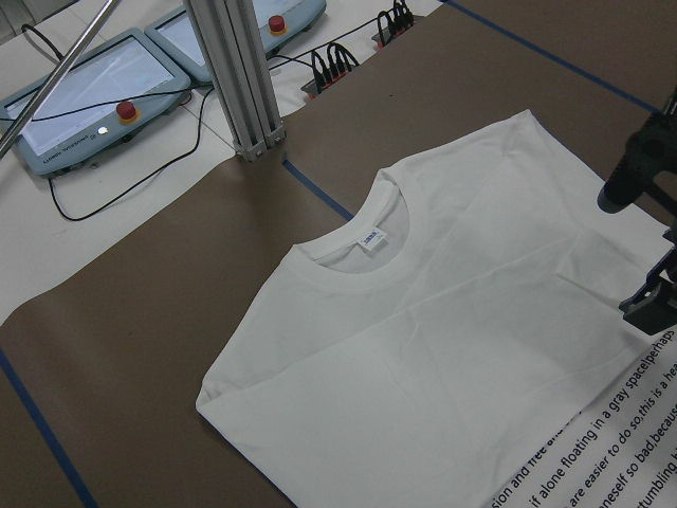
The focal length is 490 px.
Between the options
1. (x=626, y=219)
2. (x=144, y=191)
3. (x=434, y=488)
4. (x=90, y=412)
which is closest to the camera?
(x=434, y=488)

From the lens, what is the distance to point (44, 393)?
0.521 m

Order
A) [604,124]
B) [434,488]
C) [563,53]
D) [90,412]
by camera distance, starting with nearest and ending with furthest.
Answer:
1. [434,488]
2. [90,412]
3. [604,124]
4. [563,53]

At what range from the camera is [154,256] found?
0.596m

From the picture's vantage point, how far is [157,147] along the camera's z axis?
2.707ft

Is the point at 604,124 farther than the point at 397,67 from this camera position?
No

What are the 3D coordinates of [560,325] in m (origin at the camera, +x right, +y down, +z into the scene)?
(0.229, 0.071, 0.510)

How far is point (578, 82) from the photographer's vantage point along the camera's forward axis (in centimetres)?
68.4

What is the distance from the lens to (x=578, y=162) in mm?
613

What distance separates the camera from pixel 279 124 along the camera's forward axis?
0.646 meters

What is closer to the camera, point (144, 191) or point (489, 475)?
point (489, 475)

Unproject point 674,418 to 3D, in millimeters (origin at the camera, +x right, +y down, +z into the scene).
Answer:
(315, 152, 460)

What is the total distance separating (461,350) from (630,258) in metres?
0.219

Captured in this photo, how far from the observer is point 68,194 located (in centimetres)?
79.1

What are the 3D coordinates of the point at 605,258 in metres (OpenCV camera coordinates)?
(0.294, 0.002, 0.543)

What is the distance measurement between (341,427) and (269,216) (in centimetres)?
26.9

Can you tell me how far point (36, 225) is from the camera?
765 millimetres

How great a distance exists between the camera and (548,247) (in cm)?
55.8

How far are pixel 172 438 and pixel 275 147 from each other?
380 millimetres

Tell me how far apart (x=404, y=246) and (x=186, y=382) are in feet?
0.929

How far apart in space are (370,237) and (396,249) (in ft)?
0.110

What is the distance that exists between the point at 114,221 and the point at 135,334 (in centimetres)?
27.9

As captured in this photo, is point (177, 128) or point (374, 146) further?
point (177, 128)
